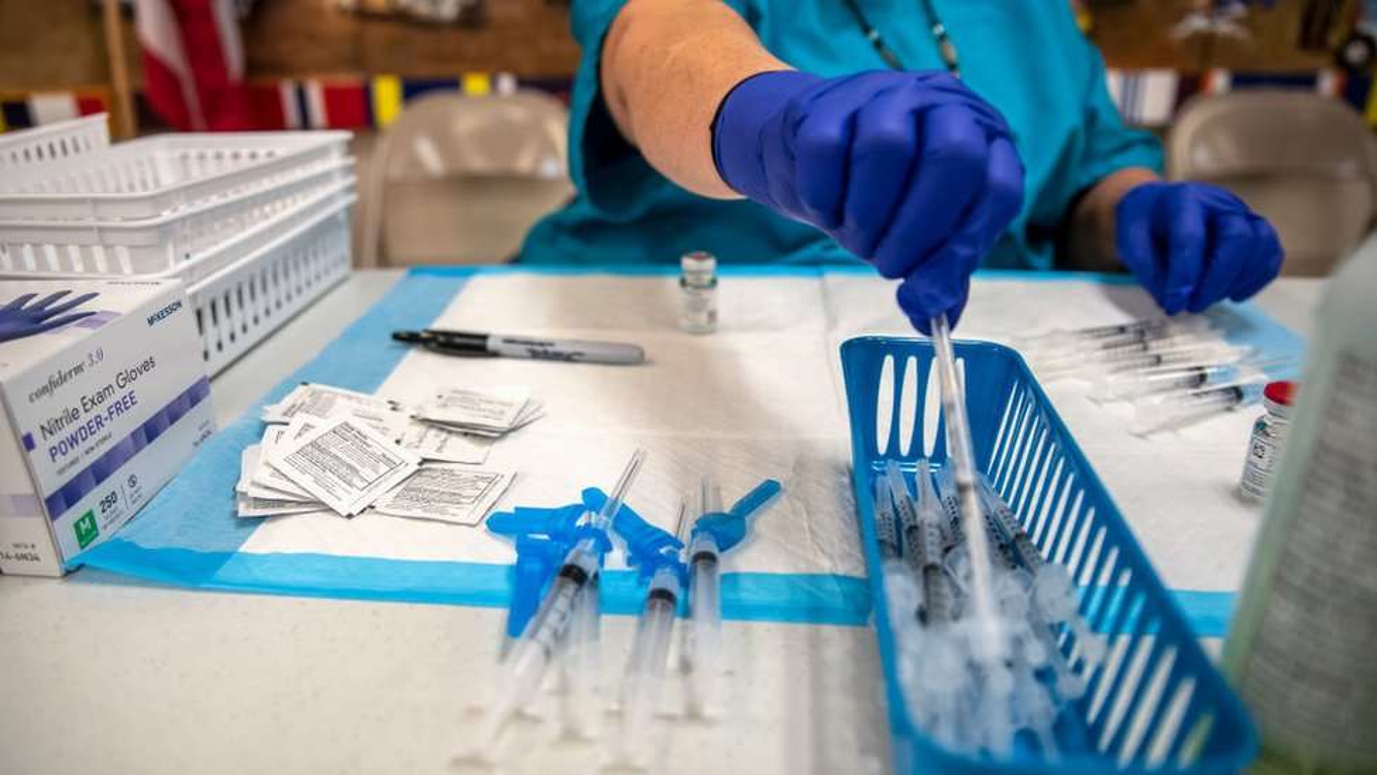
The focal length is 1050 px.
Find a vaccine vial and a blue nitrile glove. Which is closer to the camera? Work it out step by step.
Vaccine vial: at (1267, 442), depth ~ 41.0 cm
Blue nitrile glove: at (879, 172), depth ~ 37.2 cm
Depths: 37.2 < 41.0
Answer: blue nitrile glove
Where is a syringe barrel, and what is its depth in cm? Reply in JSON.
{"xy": [704, 602], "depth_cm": 35.7}
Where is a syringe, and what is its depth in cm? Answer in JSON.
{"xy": [967, 500], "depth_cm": 33.6}
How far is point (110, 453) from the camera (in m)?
0.40
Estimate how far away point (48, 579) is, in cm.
38.9
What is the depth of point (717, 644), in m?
0.35
